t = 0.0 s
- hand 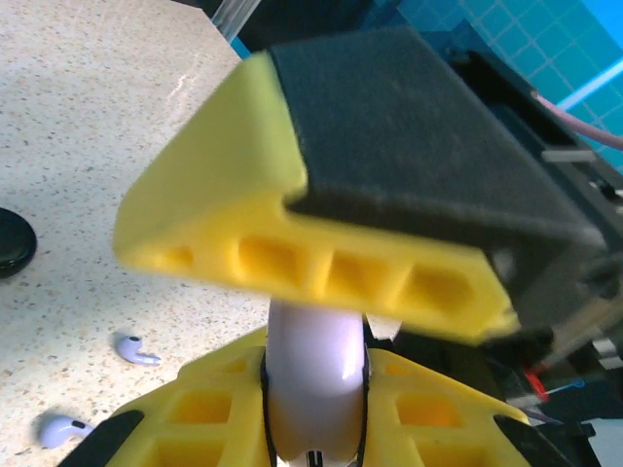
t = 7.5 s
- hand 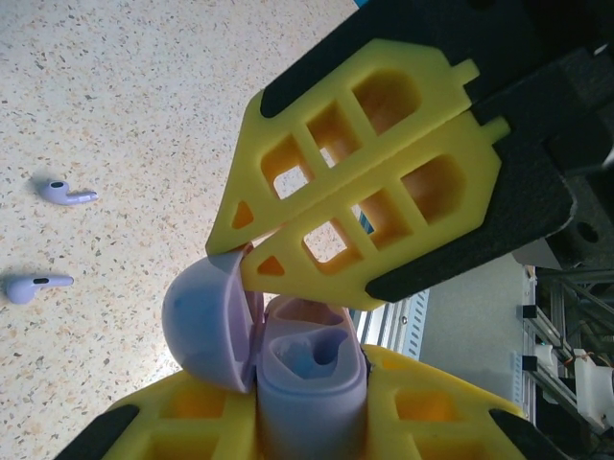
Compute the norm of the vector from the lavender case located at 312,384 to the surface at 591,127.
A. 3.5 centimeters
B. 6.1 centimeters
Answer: B
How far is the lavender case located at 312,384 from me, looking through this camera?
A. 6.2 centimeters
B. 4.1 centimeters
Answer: A
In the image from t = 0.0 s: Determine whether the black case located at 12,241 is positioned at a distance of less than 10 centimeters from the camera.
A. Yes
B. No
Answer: B
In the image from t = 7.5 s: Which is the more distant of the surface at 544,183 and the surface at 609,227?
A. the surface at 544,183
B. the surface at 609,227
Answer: B
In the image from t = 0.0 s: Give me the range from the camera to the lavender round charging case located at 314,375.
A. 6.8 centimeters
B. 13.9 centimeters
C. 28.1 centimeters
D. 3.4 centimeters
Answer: A
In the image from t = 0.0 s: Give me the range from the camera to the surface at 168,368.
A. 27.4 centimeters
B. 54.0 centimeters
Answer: A
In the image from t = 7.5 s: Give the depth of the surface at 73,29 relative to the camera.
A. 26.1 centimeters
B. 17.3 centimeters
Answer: A
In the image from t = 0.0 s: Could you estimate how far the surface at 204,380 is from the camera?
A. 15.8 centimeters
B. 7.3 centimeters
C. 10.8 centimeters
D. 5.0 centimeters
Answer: B
